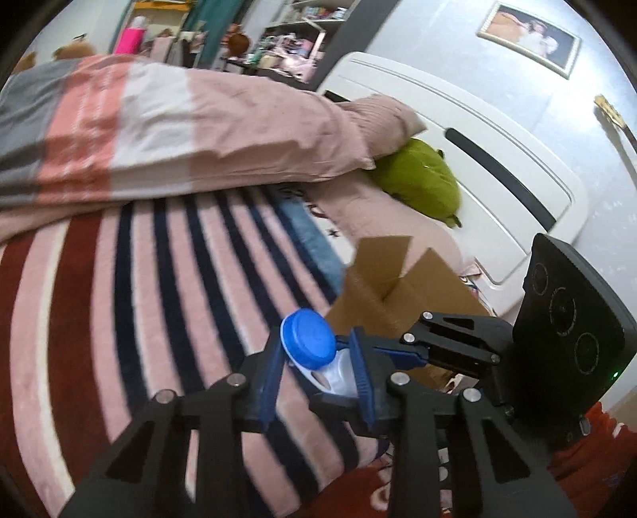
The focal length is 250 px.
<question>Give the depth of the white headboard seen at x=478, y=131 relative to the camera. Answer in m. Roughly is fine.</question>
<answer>~0.65m.</answer>
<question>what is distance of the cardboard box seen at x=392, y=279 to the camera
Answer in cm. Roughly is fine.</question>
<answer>~37cm.</answer>
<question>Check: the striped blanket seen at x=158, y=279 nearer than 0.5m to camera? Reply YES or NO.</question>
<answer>YES.</answer>
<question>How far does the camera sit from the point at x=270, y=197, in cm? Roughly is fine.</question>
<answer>~58cm.</answer>
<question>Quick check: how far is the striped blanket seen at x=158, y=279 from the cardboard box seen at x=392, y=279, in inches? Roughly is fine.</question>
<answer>~14in.</answer>
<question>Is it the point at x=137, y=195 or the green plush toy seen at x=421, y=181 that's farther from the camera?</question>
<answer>The green plush toy seen at x=421, y=181.</answer>
